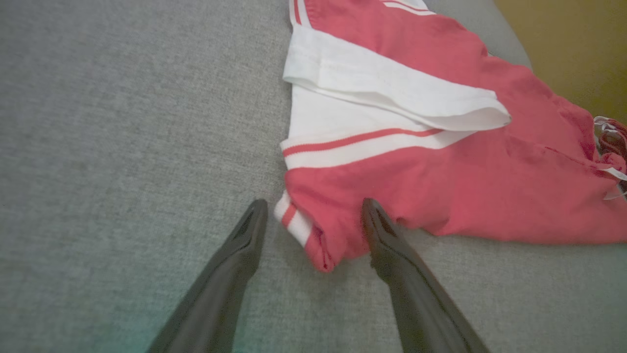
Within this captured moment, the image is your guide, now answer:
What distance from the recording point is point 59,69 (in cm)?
8.9

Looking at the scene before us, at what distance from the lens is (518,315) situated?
0.445 ft

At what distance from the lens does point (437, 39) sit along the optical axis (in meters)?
0.22

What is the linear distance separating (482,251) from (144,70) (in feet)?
0.66

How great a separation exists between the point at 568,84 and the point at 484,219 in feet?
2.42

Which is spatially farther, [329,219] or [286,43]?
[286,43]

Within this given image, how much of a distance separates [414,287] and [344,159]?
0.06 m

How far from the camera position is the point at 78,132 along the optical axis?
0.277 ft

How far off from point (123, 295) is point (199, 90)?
3.41 inches

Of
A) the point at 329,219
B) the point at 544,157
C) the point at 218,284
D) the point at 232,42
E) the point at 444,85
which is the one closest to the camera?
the point at 218,284

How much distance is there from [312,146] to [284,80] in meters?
0.04

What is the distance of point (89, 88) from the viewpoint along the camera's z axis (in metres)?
0.09

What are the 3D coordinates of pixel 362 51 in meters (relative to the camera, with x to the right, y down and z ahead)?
(0.030, -0.083, 0.144)

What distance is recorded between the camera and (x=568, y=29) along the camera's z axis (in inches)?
22.65

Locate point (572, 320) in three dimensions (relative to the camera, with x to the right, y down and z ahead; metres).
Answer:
(0.182, 0.094, 0.155)

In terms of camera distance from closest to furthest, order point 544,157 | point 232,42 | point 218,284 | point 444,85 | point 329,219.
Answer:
1. point 218,284
2. point 329,219
3. point 232,42
4. point 444,85
5. point 544,157

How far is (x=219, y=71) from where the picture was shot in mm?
117

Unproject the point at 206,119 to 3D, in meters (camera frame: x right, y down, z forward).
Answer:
(-0.047, -0.030, 0.105)

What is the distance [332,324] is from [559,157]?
0.25 meters

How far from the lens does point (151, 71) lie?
0.10 meters

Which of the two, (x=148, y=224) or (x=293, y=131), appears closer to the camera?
(x=148, y=224)

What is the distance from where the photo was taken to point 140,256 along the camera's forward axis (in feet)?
0.26
